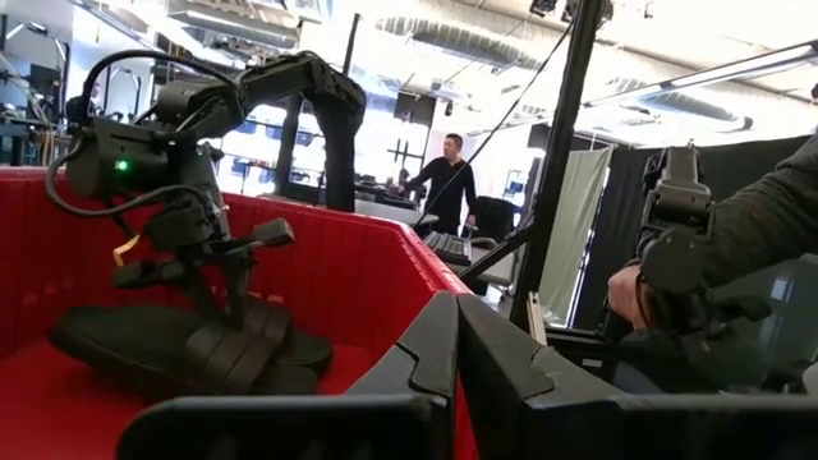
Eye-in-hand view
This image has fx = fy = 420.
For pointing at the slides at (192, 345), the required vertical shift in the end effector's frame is down.
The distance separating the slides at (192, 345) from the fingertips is 37.4cm.
